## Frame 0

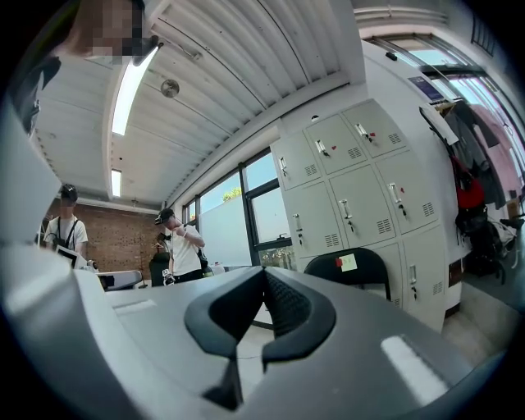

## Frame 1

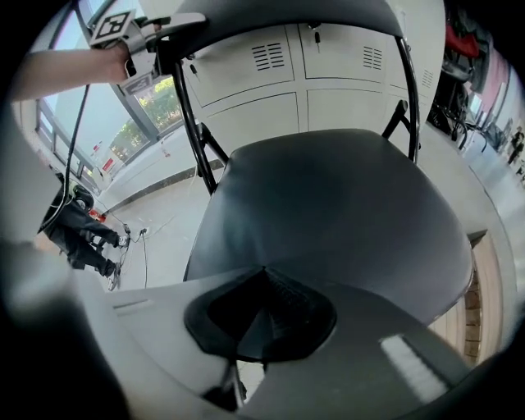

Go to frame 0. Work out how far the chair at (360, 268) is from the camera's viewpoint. Close to 0.48 meters.
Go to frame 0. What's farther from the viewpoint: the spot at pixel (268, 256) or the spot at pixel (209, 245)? The spot at pixel (209, 245) is deeper.
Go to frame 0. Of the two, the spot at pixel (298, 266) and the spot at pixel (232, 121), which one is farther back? My answer is the spot at pixel (232, 121).
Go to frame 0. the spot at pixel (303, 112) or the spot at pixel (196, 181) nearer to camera The spot at pixel (303, 112) is nearer.
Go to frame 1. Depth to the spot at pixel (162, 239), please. 0.70 meters from the camera.
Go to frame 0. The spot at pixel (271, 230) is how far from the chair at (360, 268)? About 1.28 meters.
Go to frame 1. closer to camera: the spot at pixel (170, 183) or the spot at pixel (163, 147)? the spot at pixel (163, 147)
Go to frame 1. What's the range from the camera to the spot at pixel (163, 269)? It's about 0.58 meters away.
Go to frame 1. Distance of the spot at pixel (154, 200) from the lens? That's 0.96 meters.
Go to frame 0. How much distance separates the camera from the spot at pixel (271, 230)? Its depth is about 1.70 meters.
